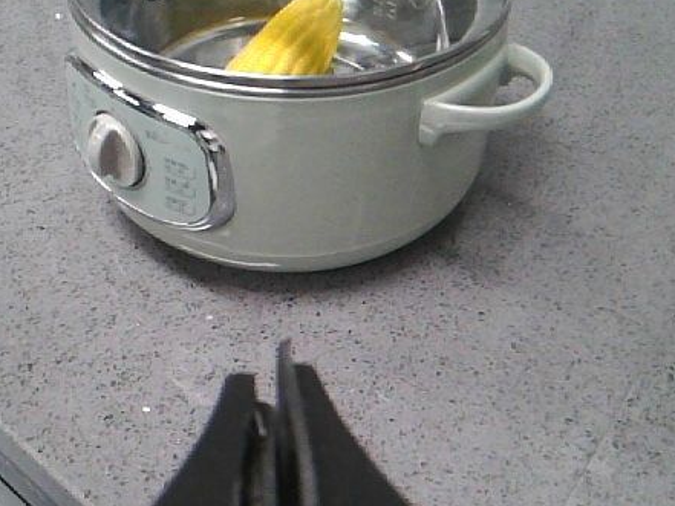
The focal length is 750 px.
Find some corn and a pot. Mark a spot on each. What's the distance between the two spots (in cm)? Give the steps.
Corn: at (296, 42), depth: about 44.2 cm
Pot: at (265, 171), depth: about 35.3 cm
Difference in the image plane: about 8.4 cm
Depth difference = 44.2 - 35.3 = 8.9 cm
Distance = sqrt(difference in the image plane^2 + depth difference^2) = sqrt(8.4^2 + 8.9^2) = 12.2 cm
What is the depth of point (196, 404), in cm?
37.2
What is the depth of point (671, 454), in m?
0.352
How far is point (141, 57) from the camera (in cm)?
34.6
